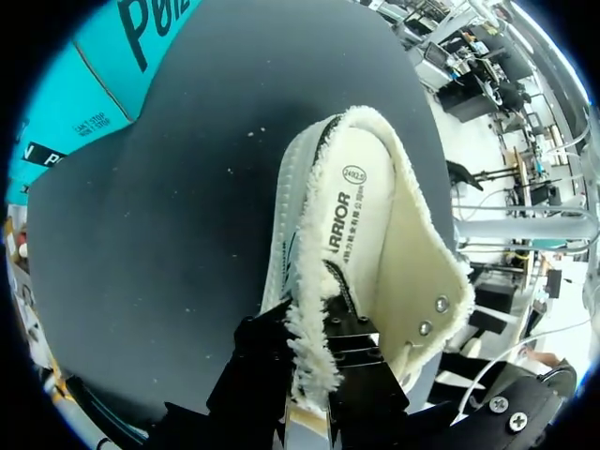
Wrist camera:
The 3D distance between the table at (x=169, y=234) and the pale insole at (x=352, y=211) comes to fourteen centimetres.
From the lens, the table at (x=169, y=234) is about thirteen centimetres away.
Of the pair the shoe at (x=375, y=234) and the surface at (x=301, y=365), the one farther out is the shoe at (x=375, y=234).
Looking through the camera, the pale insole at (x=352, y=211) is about twelve centimetres away.
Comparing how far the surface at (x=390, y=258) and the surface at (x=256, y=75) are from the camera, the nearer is the surface at (x=390, y=258).
